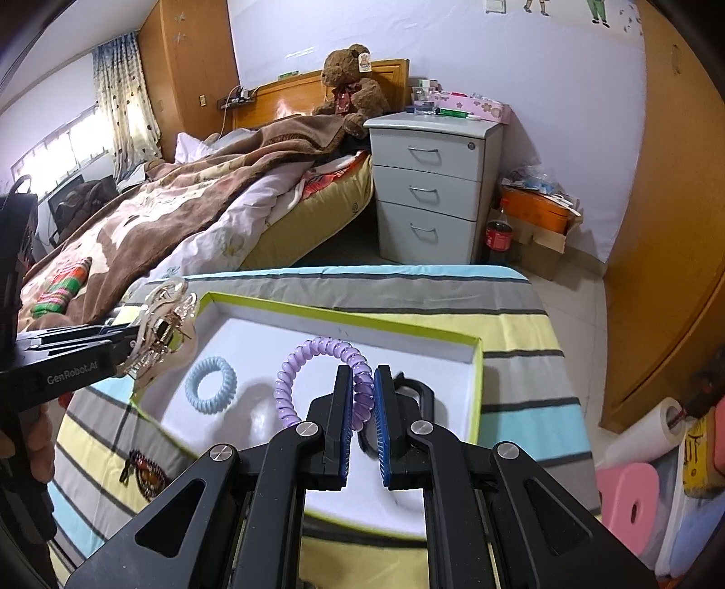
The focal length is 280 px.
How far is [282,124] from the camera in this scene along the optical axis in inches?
35.97

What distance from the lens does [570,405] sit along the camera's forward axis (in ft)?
0.573

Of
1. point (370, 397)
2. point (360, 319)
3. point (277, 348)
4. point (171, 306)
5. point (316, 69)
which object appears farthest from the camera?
point (316, 69)

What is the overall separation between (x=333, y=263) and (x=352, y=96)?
700 millimetres

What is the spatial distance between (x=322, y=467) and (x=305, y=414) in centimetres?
14.6

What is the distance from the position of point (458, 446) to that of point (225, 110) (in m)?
2.160

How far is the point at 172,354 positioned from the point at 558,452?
285 mm

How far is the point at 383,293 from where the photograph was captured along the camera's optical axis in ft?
0.956

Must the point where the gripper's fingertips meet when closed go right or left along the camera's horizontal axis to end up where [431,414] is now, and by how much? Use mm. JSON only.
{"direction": "right", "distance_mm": 47}

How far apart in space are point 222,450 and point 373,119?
980 mm

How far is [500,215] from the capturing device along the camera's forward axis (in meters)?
0.885

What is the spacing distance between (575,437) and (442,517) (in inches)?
7.81

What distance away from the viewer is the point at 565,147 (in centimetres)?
77.5

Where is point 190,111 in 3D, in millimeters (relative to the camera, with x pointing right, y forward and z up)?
(-1218, 1350, 1379)

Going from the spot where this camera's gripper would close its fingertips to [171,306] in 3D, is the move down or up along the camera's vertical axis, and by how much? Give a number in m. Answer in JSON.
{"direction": "up", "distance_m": 0.035}

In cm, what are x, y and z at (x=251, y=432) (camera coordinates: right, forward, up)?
(-8.6, 19.2, -10.1)

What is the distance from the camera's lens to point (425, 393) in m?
0.187

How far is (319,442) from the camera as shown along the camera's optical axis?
0.243 feet

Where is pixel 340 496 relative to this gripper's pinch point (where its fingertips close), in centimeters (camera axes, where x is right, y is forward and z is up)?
(-1.4, 2.6, -9.3)

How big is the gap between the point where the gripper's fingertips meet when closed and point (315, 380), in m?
0.105

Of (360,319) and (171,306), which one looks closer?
(171,306)

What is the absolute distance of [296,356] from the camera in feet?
0.443

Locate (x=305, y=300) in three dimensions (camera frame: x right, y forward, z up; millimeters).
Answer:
(-60, 297, 4)

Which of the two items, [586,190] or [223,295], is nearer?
[223,295]

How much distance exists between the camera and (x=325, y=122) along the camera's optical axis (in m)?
0.931

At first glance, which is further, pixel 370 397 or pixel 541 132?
pixel 541 132

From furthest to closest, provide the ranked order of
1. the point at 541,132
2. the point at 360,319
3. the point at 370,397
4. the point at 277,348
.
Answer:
1. the point at 541,132
2. the point at 277,348
3. the point at 360,319
4. the point at 370,397
